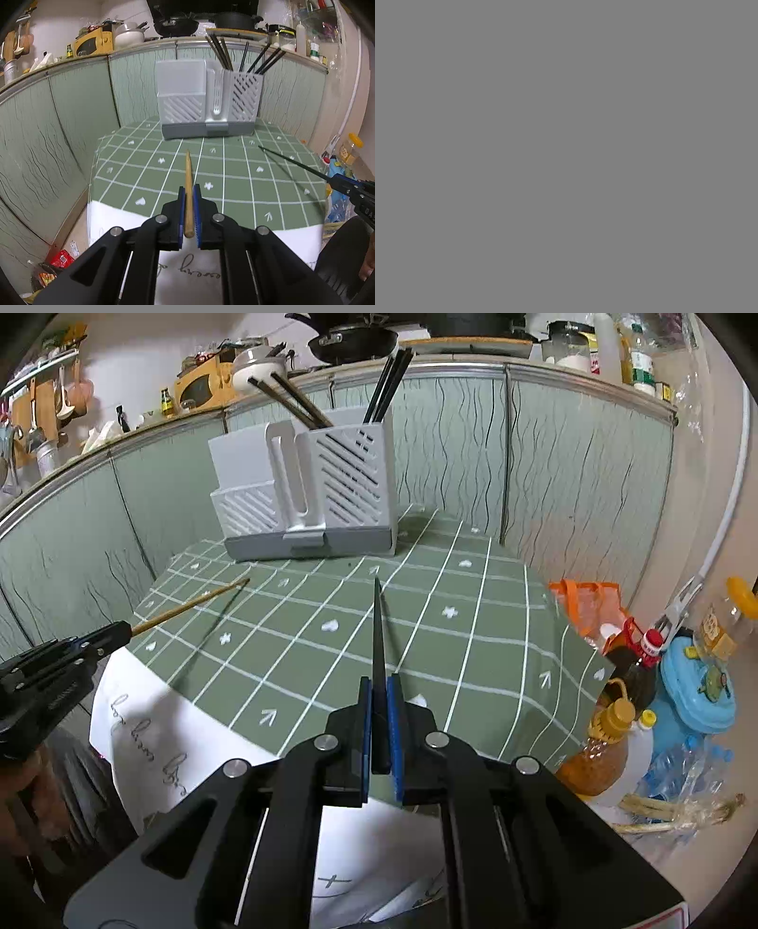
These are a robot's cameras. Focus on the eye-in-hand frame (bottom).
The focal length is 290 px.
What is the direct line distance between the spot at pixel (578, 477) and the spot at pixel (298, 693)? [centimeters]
70.7
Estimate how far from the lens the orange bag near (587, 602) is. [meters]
0.549
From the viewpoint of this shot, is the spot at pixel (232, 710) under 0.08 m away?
Nope
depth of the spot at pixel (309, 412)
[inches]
10.8
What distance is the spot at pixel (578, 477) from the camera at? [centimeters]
49.3
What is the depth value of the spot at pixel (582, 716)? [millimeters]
226
